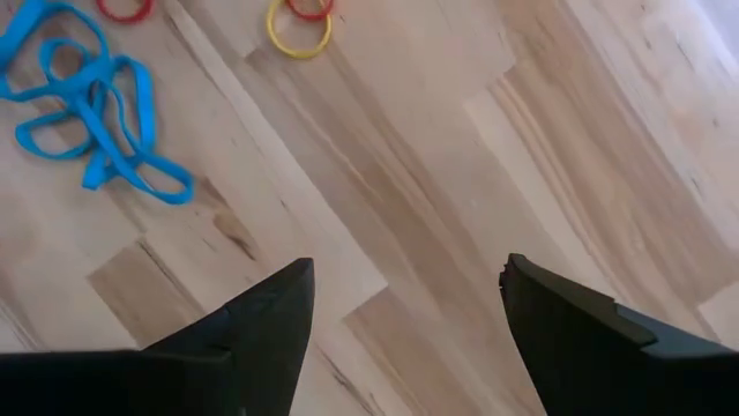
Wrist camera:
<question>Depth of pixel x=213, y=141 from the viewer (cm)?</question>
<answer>Roughly 20 centimeters</answer>
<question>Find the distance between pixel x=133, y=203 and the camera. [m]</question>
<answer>Roughly 0.20 meters</answer>
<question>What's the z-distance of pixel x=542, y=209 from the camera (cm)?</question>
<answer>Roughly 21 centimeters</answer>
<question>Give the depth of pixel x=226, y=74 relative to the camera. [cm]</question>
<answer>Roughly 20 centimeters</answer>
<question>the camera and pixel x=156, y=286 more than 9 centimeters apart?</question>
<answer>Yep</answer>
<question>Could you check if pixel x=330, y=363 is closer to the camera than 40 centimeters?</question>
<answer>Yep</answer>
